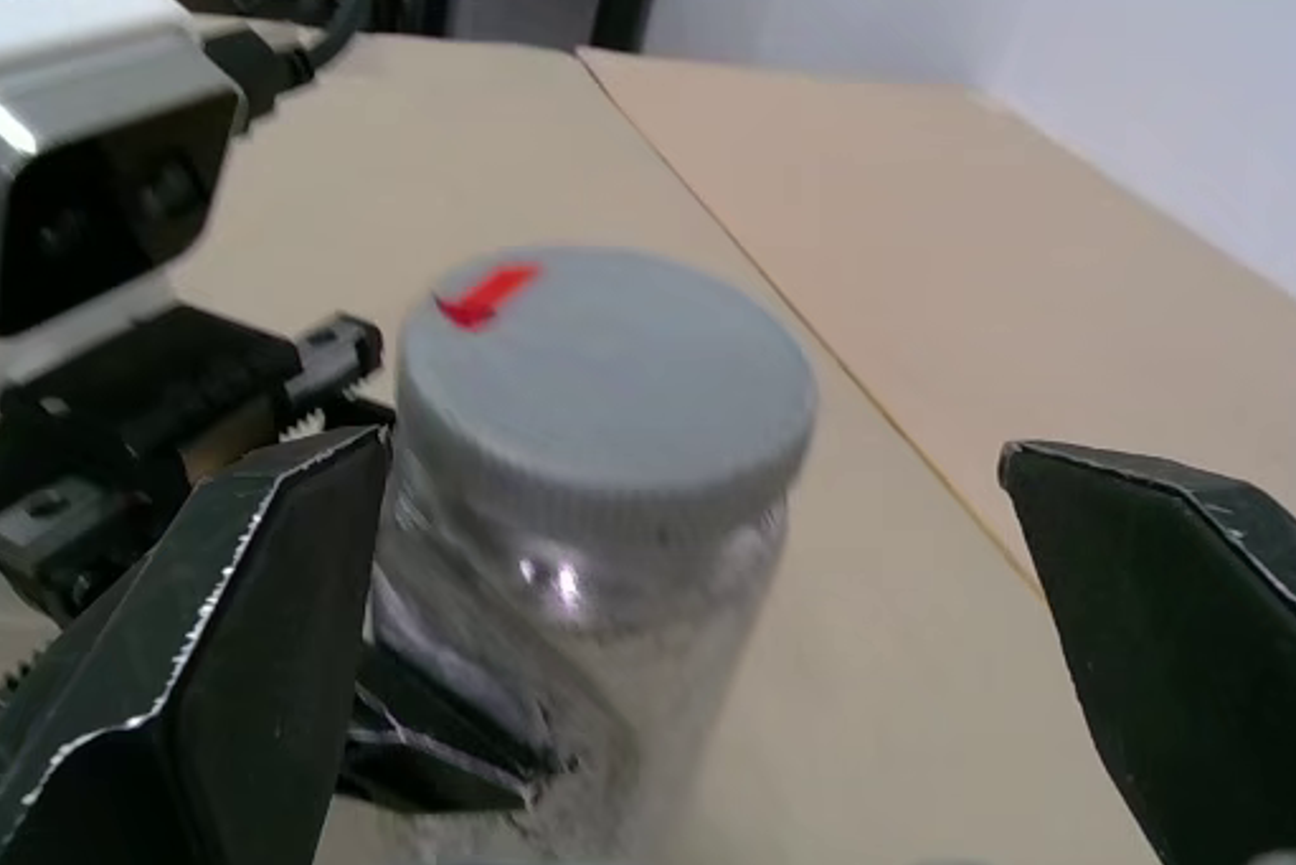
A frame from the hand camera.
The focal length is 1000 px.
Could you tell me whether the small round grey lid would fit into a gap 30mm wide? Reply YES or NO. NO
